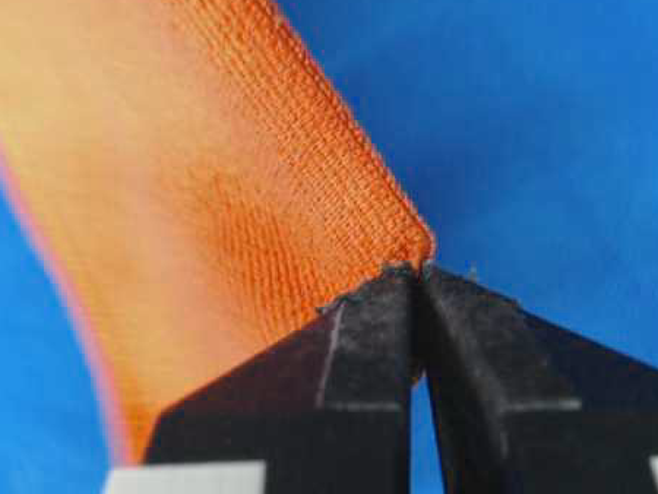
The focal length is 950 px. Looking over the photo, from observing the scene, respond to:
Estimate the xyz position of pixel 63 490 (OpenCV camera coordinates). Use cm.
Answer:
(-7.7, 7.0, 27.7)

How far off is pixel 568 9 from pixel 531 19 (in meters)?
0.01

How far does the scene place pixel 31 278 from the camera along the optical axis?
0.944 feet

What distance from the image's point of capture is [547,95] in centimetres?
29.3

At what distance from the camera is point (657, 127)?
0.936ft

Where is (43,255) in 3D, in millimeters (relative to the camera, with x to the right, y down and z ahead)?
(-85, 2, 285)

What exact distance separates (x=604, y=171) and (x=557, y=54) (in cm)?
4.1

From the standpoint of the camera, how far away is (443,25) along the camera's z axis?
30.3 centimetres

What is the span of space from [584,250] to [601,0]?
0.265 feet

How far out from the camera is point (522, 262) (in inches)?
11.15

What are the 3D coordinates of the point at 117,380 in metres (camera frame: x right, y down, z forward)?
(-0.060, 0.038, 0.274)

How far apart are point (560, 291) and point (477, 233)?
0.099 ft

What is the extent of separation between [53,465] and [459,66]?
17.2 centimetres

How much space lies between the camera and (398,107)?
0.976 feet

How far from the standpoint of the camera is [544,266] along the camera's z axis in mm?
282

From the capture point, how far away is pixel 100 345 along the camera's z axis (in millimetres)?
277

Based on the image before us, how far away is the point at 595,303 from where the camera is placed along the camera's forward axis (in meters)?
0.28
